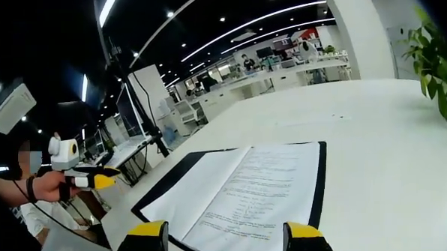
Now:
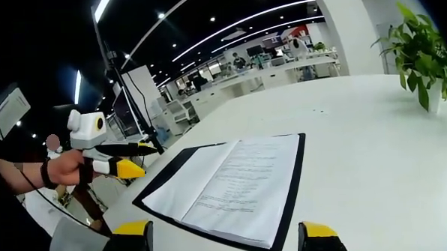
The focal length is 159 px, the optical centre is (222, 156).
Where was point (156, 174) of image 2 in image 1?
[158, 180]
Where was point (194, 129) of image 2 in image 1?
[201, 131]
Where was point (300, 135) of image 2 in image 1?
[320, 143]
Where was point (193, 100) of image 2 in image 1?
[201, 100]
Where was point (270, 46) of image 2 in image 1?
[280, 48]
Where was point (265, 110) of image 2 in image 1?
[278, 113]
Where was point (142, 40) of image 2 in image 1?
[150, 39]
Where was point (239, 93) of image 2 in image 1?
[249, 94]
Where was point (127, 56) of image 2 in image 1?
[135, 55]
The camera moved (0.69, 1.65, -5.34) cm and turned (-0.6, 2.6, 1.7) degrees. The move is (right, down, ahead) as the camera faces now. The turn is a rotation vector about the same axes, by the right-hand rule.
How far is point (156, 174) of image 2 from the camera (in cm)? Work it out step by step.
Same point in image 1: (158, 180)
Lens distortion: too large to triangulate
Estimated depth ≈ 56.6 cm
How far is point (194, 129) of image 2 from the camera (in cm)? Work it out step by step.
Same point in image 1: (201, 131)
Lens distortion: small
Without the rotation = (201, 131) rotated by (0.6, -2.6, -1.7) degrees = (193, 130)
Shift in x = 193 - 194 = -1 px, too small to triangulate
Estimated depth ≈ 88.2 cm
